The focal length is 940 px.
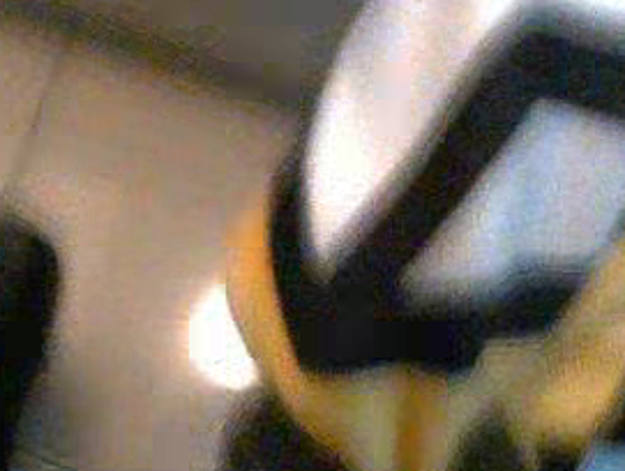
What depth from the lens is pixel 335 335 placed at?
7.7 cm

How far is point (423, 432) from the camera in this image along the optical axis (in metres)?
0.074

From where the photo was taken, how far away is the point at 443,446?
7.3 cm

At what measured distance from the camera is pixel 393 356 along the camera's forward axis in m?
0.076

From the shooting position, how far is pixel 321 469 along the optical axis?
70 mm

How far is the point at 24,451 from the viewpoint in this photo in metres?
0.583

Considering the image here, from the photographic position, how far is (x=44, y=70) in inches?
24.11

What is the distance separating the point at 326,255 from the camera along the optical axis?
0.256ft

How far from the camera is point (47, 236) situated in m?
0.599
